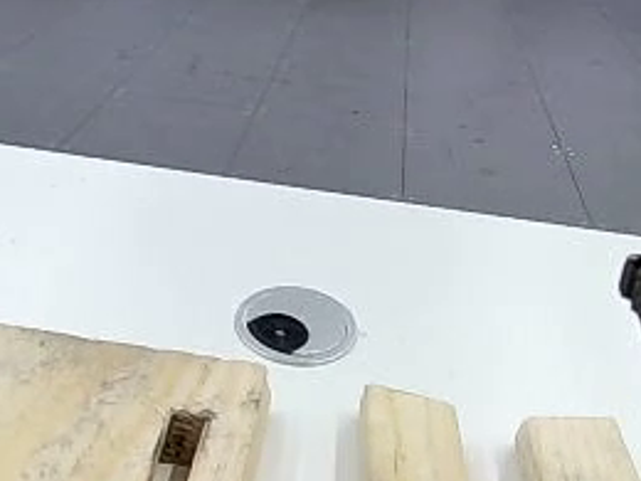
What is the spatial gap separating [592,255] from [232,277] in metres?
0.204

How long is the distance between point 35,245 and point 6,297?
0.045 metres

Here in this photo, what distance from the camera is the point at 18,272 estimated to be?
36.3 cm

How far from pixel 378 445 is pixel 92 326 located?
5.70 inches

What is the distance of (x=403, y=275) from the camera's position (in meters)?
0.396

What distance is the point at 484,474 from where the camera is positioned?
0.291 m

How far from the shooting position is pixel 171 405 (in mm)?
267

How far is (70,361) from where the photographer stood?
27.9 centimetres

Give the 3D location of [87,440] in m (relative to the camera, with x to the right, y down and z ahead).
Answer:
(-0.079, 0.068, 0.249)

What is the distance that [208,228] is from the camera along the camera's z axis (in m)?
0.417

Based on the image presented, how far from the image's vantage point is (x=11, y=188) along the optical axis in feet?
1.401

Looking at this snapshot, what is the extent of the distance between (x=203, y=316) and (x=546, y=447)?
15.9 centimetres

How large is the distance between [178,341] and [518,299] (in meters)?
0.174

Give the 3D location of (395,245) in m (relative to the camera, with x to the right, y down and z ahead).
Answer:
(0.041, 0.003, 0.421)

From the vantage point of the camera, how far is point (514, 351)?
0.355m

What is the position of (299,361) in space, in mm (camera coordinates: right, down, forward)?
(-10, 53, 331)

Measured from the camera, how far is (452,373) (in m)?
0.337
